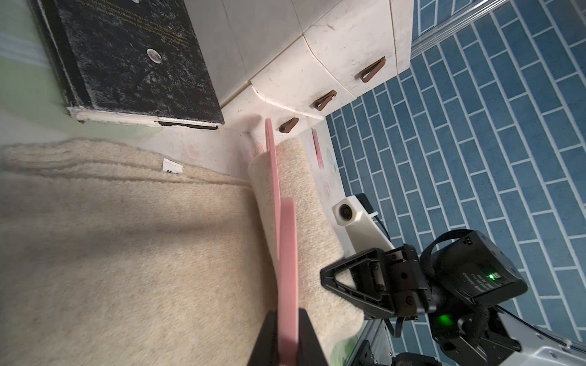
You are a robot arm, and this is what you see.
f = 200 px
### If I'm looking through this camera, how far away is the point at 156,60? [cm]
~21.6 cm

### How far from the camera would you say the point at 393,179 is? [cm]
~68.6 cm

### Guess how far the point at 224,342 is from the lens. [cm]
~19.7 cm

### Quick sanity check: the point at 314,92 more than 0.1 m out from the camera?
yes

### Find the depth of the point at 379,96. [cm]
~70.6 cm

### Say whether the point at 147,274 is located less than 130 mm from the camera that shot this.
no

